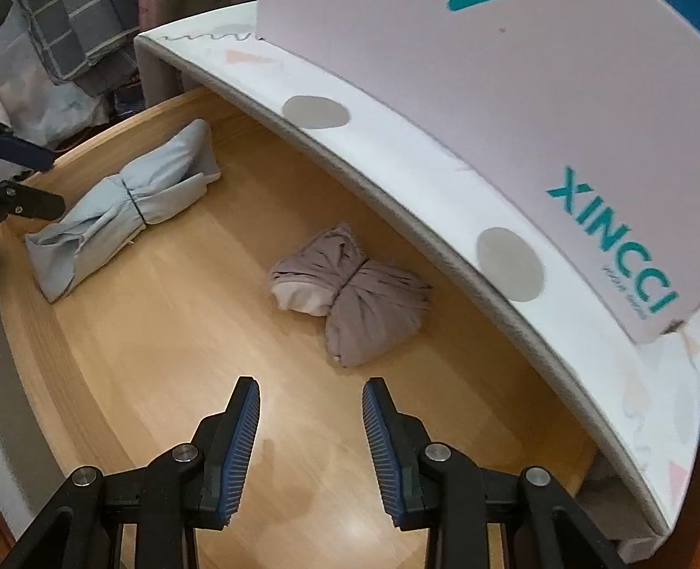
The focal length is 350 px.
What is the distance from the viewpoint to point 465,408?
223mm

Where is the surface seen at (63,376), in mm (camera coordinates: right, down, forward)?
(-165, 53, 145)

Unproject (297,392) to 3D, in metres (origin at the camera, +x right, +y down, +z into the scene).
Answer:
(-0.032, 0.068, 0.208)

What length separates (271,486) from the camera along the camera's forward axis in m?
0.176

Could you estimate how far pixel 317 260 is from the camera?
0.694 feet

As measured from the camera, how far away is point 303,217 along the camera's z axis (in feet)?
0.896

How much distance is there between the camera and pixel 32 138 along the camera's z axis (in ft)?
1.713

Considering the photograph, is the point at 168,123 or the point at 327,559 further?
the point at 168,123

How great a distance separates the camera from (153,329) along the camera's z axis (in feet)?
0.677

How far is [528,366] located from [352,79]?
9.37 inches

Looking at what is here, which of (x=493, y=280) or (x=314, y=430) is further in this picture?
(x=314, y=430)

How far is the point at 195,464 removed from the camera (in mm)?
62

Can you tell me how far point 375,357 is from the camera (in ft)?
0.750

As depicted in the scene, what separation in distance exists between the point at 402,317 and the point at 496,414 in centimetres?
10.5

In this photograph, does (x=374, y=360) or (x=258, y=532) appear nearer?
(x=258, y=532)

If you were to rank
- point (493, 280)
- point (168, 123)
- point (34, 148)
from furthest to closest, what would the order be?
1. point (168, 123)
2. point (34, 148)
3. point (493, 280)

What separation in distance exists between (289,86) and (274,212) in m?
0.133

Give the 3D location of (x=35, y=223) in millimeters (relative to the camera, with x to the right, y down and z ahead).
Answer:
(-239, -51, 181)

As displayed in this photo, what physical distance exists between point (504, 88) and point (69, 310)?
0.968ft

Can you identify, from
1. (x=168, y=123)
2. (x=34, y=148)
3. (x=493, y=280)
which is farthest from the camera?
(x=168, y=123)

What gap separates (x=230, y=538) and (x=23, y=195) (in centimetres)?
23.3

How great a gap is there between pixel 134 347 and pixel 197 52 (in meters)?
0.196

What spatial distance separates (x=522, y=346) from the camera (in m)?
0.109
